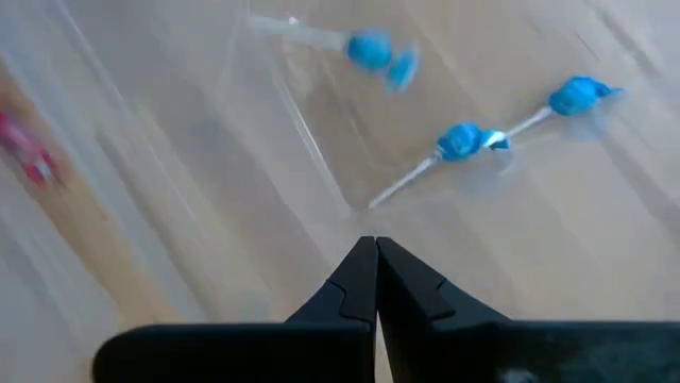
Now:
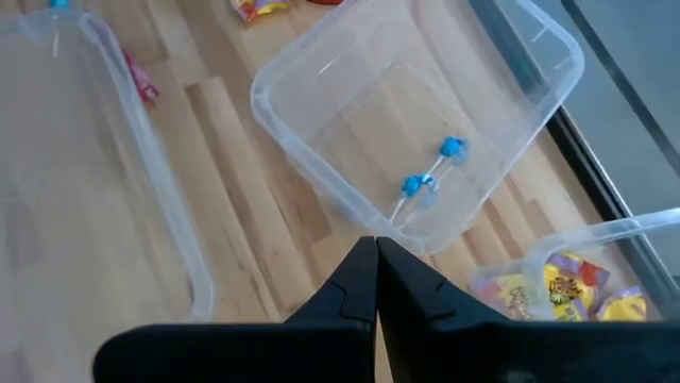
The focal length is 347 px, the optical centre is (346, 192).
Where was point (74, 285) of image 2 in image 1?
out of view
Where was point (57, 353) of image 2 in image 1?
out of view
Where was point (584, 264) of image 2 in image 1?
out of view
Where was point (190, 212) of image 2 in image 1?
hidden
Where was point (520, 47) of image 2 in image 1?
out of view
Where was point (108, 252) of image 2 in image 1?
out of view
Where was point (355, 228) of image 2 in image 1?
hidden
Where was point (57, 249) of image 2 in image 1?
out of view
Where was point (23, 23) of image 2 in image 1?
out of view
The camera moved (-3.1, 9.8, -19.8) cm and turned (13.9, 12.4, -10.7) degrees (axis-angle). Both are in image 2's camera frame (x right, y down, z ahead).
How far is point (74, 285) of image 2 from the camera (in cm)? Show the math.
Same point in image 1: out of view, so can't triangulate
Estimated depth ≈ 33.6 cm
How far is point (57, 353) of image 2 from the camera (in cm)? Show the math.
Same point in image 1: out of view, so can't triangulate
Estimated depth ≈ 32.1 cm
